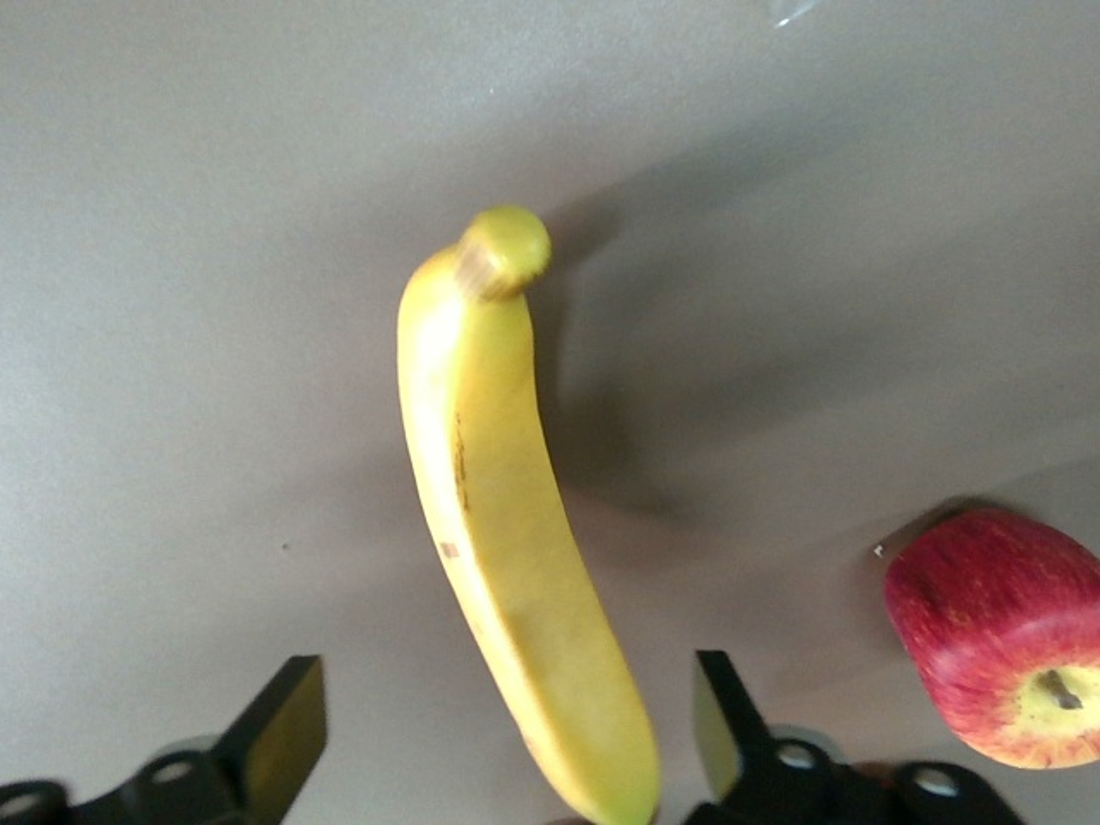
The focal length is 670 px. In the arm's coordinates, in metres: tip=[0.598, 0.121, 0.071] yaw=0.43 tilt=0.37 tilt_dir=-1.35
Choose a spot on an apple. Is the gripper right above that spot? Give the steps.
Apple: at (990, 592)
Going straight down, the gripper lands at: (517, 649)
Gap right in the picture ≈ 0.134 m
Gap up in the picture ≈ -0.004 m
Picture right, in the arm's axes = (cos(yaw), sin(yaw)) = (cos(0.43), sin(0.43)) = (0.909, 0.417)
Picture up, in the arm's axes = (-sin(yaw), cos(yaw)) = (-0.417, 0.909)
Move = gap right * picture right + gap up * picture up = 0.134 * (0.909, 0.417) + (-0.004) * (-0.417, 0.909) = (0.123, 0.052) m
Target = tip + move = (0.598, 0.121) + (0.123, 0.052) = (0.721, 0.173) m
Distance to move = sqrt(0.123^2 + 0.052^2) = 0.134 m
Lined up (within 0.02 m)? 0.134 >= 0.02, so no
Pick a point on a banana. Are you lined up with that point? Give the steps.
Banana: at (490, 499)
Going straight down, the gripper lands at: (517, 649)
Gap right in the picture ≈ -0.005 m
Gap up in the picture ≈ 0.039 m
Picture right, in the arm's axes = (cos(yaw), sin(yaw)) = (cos(0.43), sin(0.43)) = (0.909, 0.417)
Picture up, in the arm's axes = (-sin(yaw), cos(yaw)) = (-0.417, 0.909)
Move = gap right * picture right + gap up * picture up = -0.005 * (0.909, 0.417) + 0.039 * (-0.417, 0.909) = (-0.021, 0.033) m
Target = tip + move = (0.598, 0.121) + (-0.021, 0.033) = (0.577, 0.154) m
Distance to move = sqrt((-0.021)^2 + 0.033^2) = 0.039 m
Lined up (within 0.02 m)? 0.039 >= 0.02, so no
